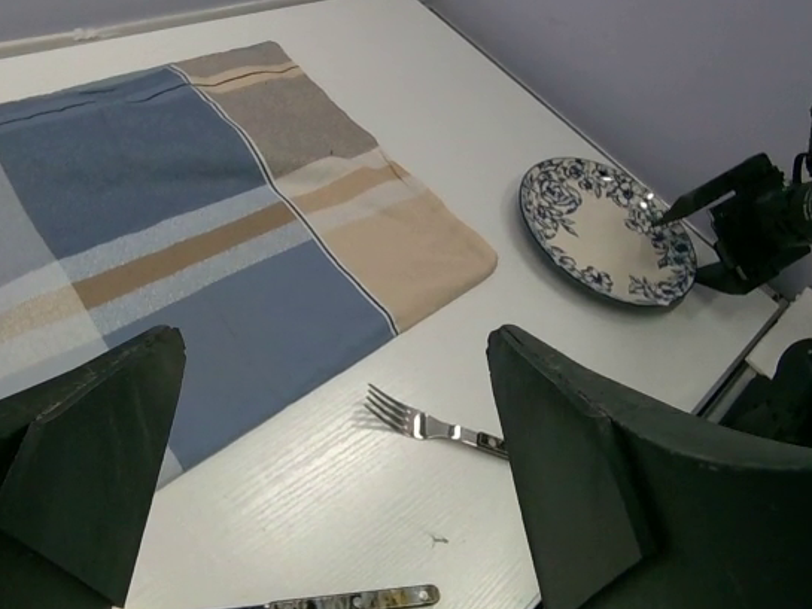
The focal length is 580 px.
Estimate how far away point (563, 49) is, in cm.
81.8
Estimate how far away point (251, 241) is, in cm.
52.9
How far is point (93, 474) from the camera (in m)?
0.10
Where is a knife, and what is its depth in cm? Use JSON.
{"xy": [408, 594], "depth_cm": 38.5}
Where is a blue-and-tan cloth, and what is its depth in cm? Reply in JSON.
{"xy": [200, 195], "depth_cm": 54.3}
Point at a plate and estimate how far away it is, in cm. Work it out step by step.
Position in the image: (587, 213)
Edge pixels: (526, 173), (688, 289)
Span in the image = sqrt((688 - 526)**2 + (289 - 173)**2) = 199 px
Physical span ~ 21.5 cm
Depth = focal length * physical span / span in the image = 580 * 21.5 / 199 = 62.7 cm
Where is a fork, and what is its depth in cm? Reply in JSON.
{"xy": [395, 414], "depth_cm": 46.5}
